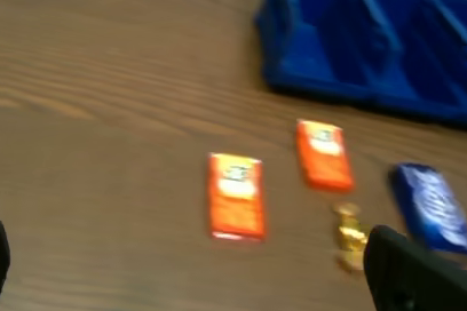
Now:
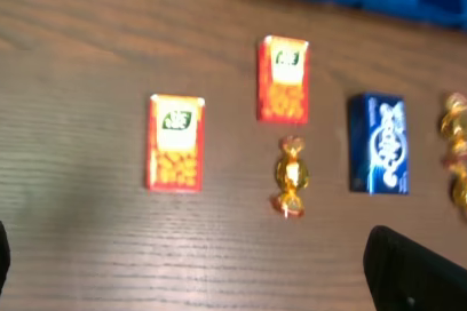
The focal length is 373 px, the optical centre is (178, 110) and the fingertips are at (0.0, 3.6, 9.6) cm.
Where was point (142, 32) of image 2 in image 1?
[201, 117]
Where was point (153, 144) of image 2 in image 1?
[215, 194]
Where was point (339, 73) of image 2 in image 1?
[372, 156]
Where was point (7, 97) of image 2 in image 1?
[95, 156]
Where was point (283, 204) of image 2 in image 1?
[349, 262]
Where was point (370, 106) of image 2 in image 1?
[406, 172]
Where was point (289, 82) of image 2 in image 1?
[328, 154]
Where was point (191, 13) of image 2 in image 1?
[237, 107]
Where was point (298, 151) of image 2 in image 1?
[352, 212]
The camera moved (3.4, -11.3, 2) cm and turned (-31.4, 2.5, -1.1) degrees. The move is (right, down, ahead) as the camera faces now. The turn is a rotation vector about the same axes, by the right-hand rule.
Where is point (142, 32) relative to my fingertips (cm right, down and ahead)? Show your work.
In image 1: (201, 117)
Lens distortion: small
With the camera's turn undone = (201, 117) rotated by (31.4, -2.5, 1.1) degrees = (189, -108)
Disparity in y = -108 − 32 = -140 px
Pixels from centre = -108 − 110 = -218 px
Depth = (focal length × move down − pixels from centre × move ahead) ÷ disparity = (373 × (-11.3) − (-218) × 2) ÷ (-140) = (-4214.9 − (-436)) ÷ (-140) = -3778.9 ÷ (-140) = 27.0 cm
Right of the camera = (x − centre x) × depth ÷ focal length = (142 − 178) × 27.0 ÷ 373 = -2.6 cm
Down from the camera = (y − centre y) × depth ÷ focal length = (32 − 110) × 27.0 ÷ 373 = -5.6 cm
From the fingertips = (right, down, depth) − fingertips = (-2.6, -5.6, 27.0) − (0.0, 3.6, 9.6) = (-2.6, -9.2, 17.4) cm
Between the fingers? no
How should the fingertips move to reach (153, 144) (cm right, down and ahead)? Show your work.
In image 1: (215, 194)
Lens distortion: small
With the camera's turn undone = (215, 194) rotated by (31.4, -2.5, 1.1) degrees = (199, -16)
Disparity in y = -16 − 144 = -160 px
Pixels from centre = -16 − 110 = -126 px
Depth = (focal length × move down − pixels from centre × move ahead) ÷ disparity = (373 × (-11.3) − (-126) × 2) ÷ (-160) = (-4214.9 − (-252)) ÷ (-160) = -3962.9 ÷ (-160) = 24.8 cm
Right of the camera = (x − centre x) × depth ÷ focal length = (153 − 178) × 24.8 ÷ 373 = -1.7 cm
Down from the camera = (y − centre y) × depth ÷ focal length = (144 − 110) × 24.8 ÷ 373 = 2.3 cm
From the fingertips = (right, down, depth) − fingertips = (-1.7, 2.3, 24.8) − (0.0, 3.6, 9.6) = (-1.7, -1.3, 15.2) cm
Between the fingers? no
